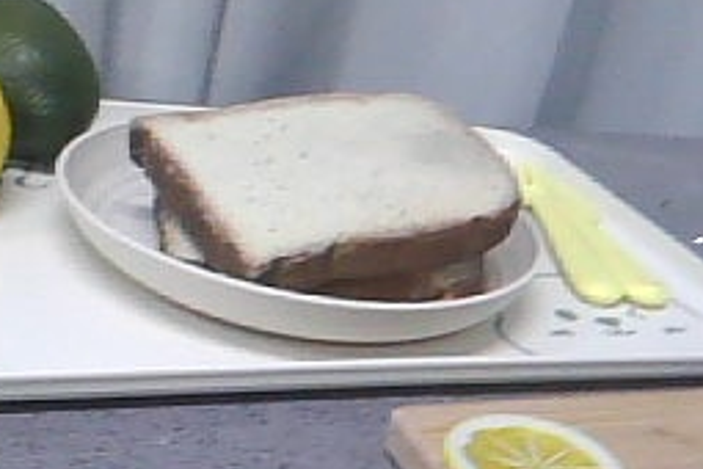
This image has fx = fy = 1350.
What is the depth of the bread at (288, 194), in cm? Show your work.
True size ≈ 13.9 cm
Opposite edges: (158, 194), (516, 194)
Size in pixels = 516 - 158 = 358 px
Depth = focal length · true size / size in pixels = 1350 · 13.9 / 358 = 52.4 cm
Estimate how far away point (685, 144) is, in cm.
84.8
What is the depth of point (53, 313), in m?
0.485
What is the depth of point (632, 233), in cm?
65.7
